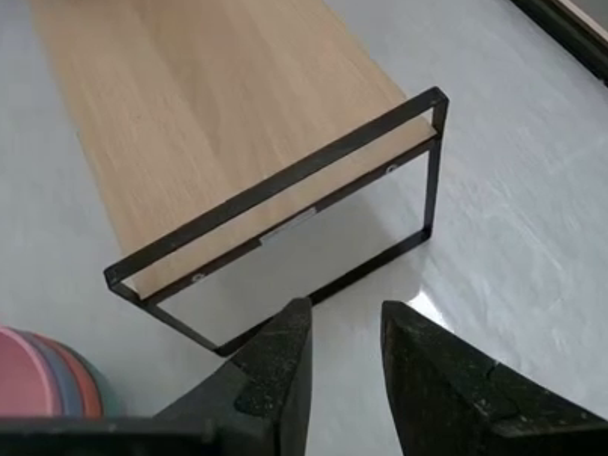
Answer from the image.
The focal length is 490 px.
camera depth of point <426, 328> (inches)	3.5
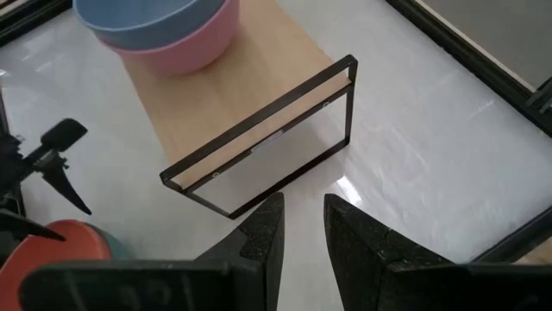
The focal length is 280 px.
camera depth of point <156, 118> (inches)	11.5
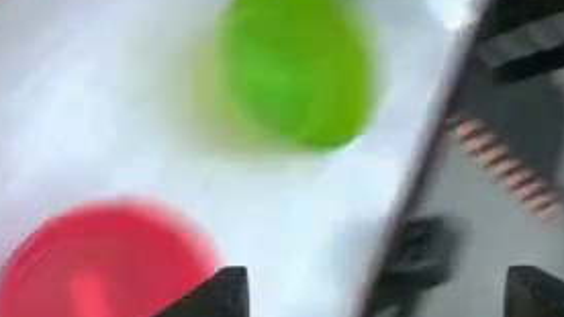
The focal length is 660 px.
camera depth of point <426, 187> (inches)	21.4
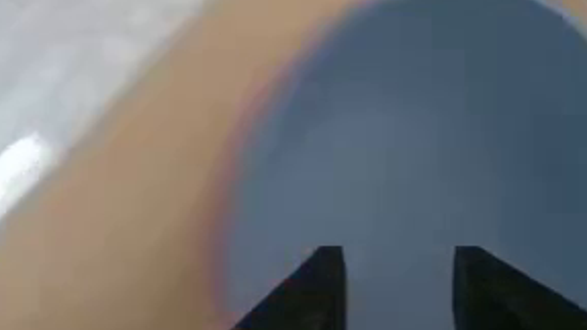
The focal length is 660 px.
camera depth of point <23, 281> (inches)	8.9
